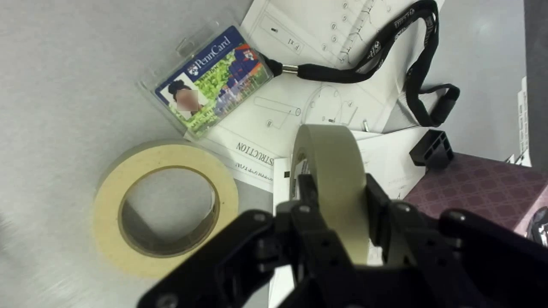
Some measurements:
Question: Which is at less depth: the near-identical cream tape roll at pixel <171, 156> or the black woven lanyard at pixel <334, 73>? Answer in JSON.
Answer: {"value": "near-identical cream tape roll"}

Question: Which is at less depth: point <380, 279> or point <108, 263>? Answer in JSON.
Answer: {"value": "point <380, 279>"}

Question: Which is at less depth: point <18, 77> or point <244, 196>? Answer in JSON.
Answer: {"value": "point <18, 77>"}

